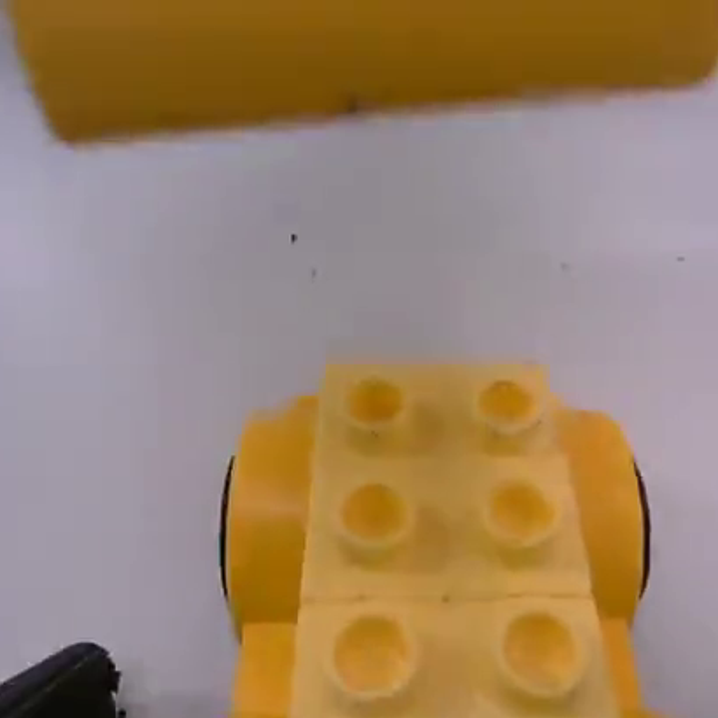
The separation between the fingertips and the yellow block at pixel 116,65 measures 0.084 m.
